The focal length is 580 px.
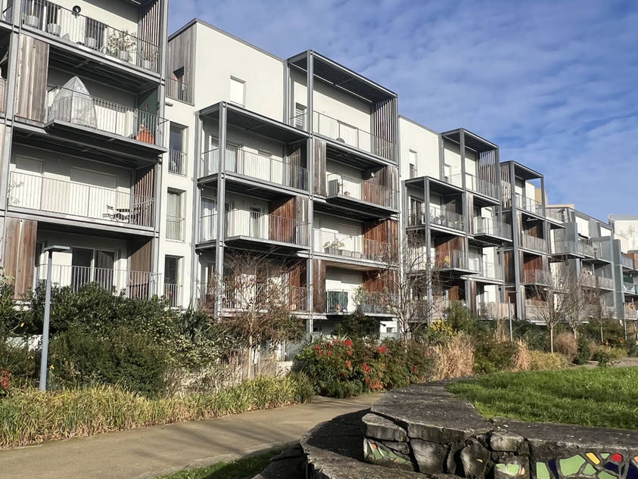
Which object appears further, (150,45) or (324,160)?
(324,160)

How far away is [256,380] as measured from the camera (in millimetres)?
13360

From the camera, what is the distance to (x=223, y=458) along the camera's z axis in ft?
25.8

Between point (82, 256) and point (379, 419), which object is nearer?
point (379, 419)

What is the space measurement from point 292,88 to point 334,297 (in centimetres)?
954

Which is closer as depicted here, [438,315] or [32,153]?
[32,153]

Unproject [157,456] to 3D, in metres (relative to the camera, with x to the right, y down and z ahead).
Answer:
(-2.29, 3.08, 8.22)

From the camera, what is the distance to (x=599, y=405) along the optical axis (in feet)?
16.7

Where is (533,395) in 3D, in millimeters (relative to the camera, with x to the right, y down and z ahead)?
(2156, 1569, 5778)

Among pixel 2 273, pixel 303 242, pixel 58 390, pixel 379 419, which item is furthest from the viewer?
pixel 303 242

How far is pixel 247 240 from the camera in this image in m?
20.6

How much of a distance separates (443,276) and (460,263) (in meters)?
1.15

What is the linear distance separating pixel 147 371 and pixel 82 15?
1297 cm

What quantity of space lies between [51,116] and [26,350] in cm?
841

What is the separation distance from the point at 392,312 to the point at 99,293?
1306cm

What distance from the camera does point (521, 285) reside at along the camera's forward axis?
38.0m

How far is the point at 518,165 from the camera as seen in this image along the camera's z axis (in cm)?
4065

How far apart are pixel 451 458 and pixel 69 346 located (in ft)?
34.6

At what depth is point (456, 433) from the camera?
392cm

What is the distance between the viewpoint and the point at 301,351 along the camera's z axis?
16.2 metres

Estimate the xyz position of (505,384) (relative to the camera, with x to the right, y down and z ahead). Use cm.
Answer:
(220, 172, 679)

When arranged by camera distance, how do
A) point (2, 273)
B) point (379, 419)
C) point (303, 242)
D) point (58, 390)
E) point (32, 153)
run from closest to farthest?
point (379, 419), point (58, 390), point (2, 273), point (32, 153), point (303, 242)

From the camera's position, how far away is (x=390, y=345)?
17149 mm
